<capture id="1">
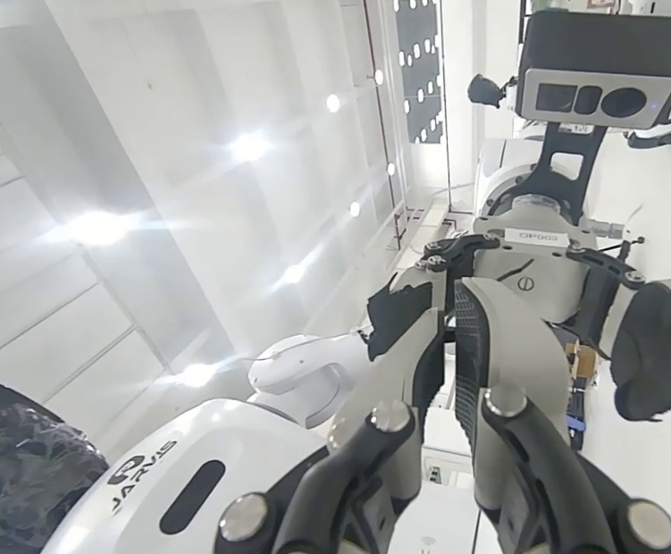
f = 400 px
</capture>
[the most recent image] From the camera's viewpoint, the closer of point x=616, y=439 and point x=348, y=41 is point x=616, y=439.
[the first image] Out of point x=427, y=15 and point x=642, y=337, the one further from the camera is point x=427, y=15.
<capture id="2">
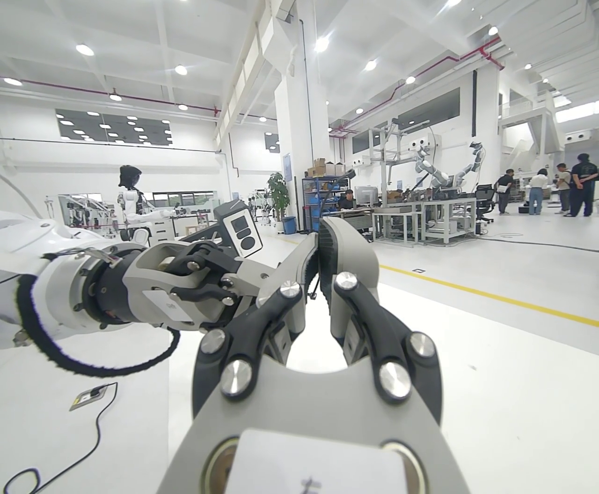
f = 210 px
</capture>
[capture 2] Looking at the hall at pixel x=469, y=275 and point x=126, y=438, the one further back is the hall at pixel x=469, y=275.
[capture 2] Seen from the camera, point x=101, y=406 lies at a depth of 1.08 m.
